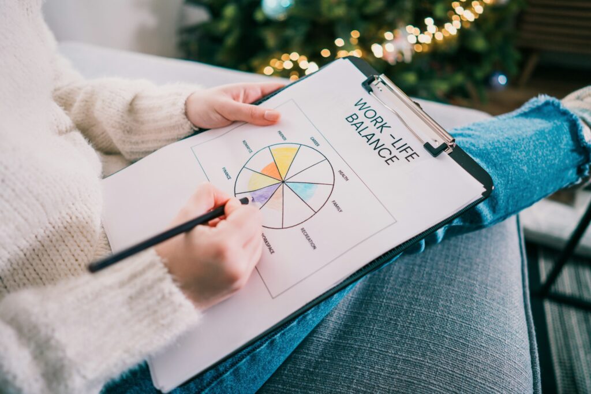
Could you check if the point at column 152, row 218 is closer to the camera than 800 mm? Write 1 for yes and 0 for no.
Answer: 1
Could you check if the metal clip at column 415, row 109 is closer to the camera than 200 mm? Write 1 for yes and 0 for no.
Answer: 0
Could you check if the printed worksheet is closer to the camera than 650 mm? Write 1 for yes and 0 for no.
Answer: 1
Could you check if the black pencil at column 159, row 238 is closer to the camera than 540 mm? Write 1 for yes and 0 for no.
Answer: 1
